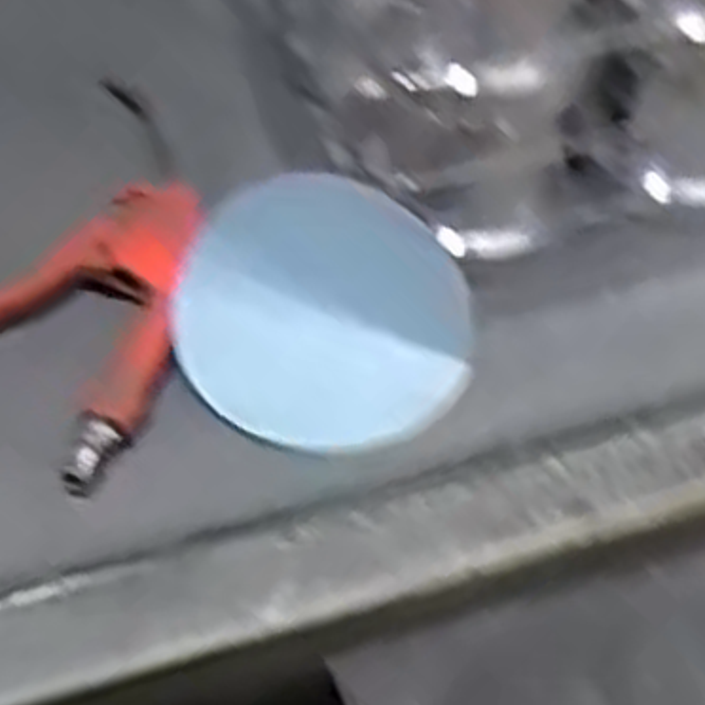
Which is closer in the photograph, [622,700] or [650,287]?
[622,700]

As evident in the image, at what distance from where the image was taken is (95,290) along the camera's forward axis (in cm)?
61.4

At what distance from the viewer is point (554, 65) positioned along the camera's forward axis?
57.2cm

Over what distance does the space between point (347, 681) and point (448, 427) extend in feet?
0.395

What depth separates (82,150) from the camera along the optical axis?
717mm

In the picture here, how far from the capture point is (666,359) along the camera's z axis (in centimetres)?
58.7

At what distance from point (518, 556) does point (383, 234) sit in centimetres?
14.0

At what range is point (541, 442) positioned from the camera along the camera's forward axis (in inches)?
22.41

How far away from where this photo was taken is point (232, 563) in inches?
20.41

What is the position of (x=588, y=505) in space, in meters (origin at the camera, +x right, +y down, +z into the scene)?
(0.089, 0.057, 0.544)

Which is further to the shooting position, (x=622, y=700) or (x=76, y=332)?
(x=76, y=332)

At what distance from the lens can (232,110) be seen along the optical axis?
0.708 metres

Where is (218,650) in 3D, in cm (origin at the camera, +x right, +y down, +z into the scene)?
(-4.6, 10.3, 50.0)

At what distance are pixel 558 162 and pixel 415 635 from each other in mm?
204

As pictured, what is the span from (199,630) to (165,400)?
0.109m

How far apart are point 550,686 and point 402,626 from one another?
0.057m

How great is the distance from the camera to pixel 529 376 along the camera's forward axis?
0.578m

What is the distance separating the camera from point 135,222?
620 mm

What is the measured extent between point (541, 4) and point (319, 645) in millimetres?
250

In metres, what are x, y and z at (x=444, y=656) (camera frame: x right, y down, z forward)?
(0.032, 0.107, 0.504)
